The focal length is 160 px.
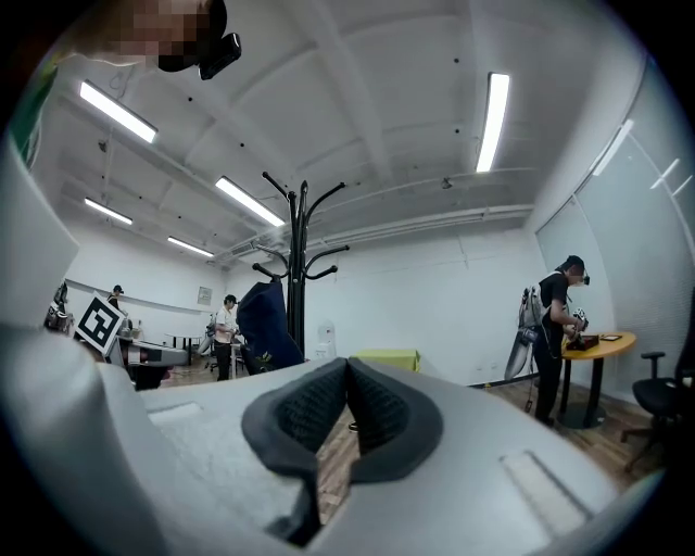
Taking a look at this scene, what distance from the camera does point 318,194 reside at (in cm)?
317.8

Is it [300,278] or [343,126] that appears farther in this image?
[343,126]

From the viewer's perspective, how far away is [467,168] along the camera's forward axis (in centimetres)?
236.3

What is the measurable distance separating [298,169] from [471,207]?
3153 mm

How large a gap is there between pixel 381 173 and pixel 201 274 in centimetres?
598.6

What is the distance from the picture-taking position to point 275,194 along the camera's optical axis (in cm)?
300.4

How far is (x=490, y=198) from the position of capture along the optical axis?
2.229 meters

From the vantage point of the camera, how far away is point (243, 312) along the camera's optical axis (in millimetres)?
371

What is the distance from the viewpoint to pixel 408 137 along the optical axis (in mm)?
2044

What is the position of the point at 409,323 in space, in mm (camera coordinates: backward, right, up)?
(-2612, 1018, -797)

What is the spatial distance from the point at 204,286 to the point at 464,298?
273.41 inches

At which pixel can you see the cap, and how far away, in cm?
(267, 315), 38.1 cm

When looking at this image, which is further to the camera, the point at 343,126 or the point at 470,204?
the point at 470,204

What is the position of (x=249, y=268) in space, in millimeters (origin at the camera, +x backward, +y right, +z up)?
(-4622, -3116, 222)

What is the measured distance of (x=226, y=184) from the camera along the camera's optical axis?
5.412 ft

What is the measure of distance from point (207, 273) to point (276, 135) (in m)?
4.934

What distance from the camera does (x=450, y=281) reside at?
253.2cm
